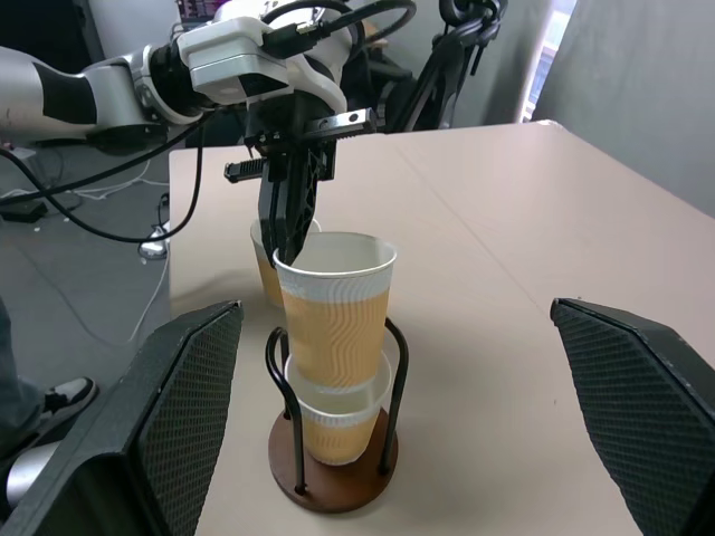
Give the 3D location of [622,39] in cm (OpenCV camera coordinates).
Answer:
(59.3, -50.1, 95.5)

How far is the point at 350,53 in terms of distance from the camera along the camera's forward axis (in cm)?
31.0

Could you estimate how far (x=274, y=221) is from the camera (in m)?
0.27

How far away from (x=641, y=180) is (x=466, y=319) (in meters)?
0.53

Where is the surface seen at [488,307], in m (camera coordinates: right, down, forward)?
(0.150, 0.042, 0.482)

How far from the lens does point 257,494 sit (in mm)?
317

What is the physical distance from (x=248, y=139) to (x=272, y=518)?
0.843 feet

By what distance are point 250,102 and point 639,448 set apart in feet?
0.83

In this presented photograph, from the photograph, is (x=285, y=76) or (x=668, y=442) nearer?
(x=668, y=442)

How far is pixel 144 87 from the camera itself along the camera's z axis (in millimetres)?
339

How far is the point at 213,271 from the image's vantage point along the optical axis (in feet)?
1.64

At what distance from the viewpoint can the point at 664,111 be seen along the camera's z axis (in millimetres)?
897

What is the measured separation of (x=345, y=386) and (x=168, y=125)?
262mm

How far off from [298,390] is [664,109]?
100.1 centimetres

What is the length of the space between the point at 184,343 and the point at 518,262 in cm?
52.8

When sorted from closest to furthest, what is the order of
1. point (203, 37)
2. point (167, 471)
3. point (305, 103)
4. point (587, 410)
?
point (167, 471), point (587, 410), point (203, 37), point (305, 103)

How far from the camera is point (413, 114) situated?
105.6 cm

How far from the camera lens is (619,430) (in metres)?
0.08

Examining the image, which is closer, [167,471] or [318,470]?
[167,471]

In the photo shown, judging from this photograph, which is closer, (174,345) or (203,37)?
(174,345)

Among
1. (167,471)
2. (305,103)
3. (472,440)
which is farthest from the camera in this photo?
(472,440)

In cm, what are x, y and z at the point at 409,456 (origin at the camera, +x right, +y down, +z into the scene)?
(4.5, 14.6, 34.4)

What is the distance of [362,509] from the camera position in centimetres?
31.3
